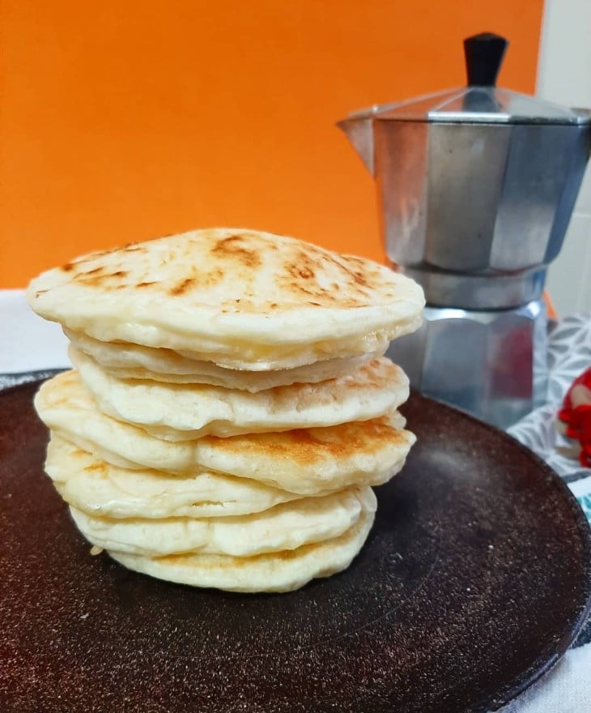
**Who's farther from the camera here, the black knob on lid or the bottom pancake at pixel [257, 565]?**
the black knob on lid

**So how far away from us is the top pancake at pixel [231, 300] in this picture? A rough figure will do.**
approximately 283 millimetres

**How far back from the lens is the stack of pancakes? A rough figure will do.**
approximately 286 millimetres

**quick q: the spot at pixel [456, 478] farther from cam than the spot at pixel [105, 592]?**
yes

